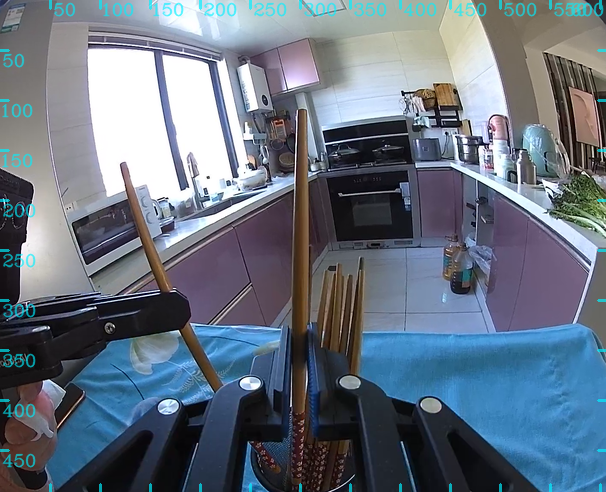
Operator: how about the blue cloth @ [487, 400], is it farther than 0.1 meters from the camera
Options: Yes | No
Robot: Yes
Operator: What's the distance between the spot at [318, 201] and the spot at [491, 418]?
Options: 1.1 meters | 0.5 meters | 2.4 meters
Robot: 2.4 meters
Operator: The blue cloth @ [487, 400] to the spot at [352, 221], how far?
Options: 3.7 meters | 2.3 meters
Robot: 2.3 meters
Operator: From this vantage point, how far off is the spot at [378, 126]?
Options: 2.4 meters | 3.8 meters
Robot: 2.4 meters
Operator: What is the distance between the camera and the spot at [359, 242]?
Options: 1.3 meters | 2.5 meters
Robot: 2.5 meters
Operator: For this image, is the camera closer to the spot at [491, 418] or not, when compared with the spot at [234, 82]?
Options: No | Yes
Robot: Yes
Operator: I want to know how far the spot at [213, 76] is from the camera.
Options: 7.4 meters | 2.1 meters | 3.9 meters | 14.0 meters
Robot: 2.1 meters
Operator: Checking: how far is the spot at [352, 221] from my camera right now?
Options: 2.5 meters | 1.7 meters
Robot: 2.5 meters
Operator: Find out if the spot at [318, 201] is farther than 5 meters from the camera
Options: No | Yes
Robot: No
